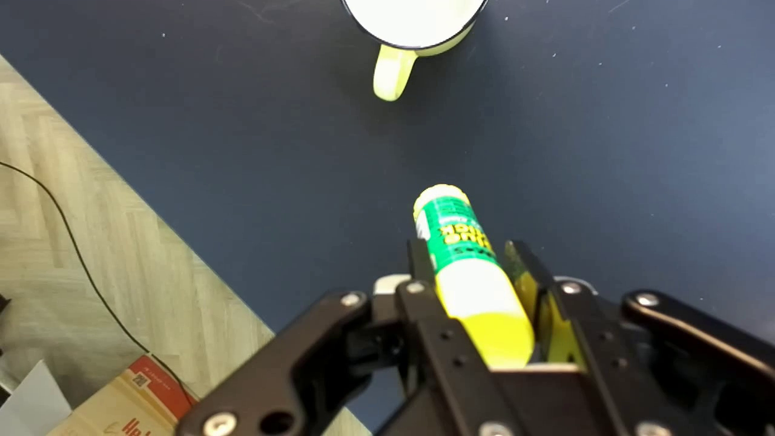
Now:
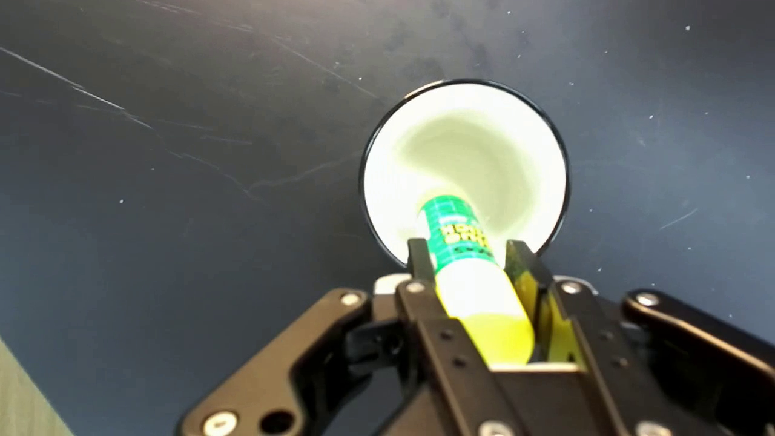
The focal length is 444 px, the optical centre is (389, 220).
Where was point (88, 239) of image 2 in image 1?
[144, 69]
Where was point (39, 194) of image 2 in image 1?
[100, 35]
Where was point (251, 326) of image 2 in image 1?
[277, 128]
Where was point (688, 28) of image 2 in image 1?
out of view
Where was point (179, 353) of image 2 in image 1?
[227, 154]
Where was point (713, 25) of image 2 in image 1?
out of view
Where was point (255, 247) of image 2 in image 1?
[272, 63]
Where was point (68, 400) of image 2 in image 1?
[154, 195]
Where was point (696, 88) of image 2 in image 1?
out of view
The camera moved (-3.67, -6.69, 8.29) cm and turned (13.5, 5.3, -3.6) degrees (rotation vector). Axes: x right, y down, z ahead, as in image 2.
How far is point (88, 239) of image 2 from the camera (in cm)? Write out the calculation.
In image 1: (144, 69)
Lens distortion: small
With the camera's turn undone = (144, 69) rotated by (-13.5, -5.3, 3.6) degrees = (110, 158)
Parallax in y = 158 - 239 = -81 px
Pixels from centre = 158 - 220 = -62 px
Depth = (focal length * move down - pixels from centre * move ahead) / parallax = (444 * (-6.69) - (-62) * 8.29) / (-81) = (-2970.36 - (-513.98)) / (-81) = -2456.38 / (-81) = 30.3 cm
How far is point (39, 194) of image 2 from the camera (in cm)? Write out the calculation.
In image 1: (100, 35)
Lens distortion: small
With the camera's turn undone = (100, 35) rotated by (-13.5, -5.3, 3.6) degrees = (71, 123)
Parallax in y = 123 - 194 = -71 px
Pixels from centre = 123 - 220 = -97 px
Depth = (focal length * move down - pixels from centre * move ahead) / parallax = (444 * (-6.69) - (-97) * 8.29) / (-71) = (-2970.36 - (-804.13)) / (-71) = -2166.23 / (-71) = 30.5 cm
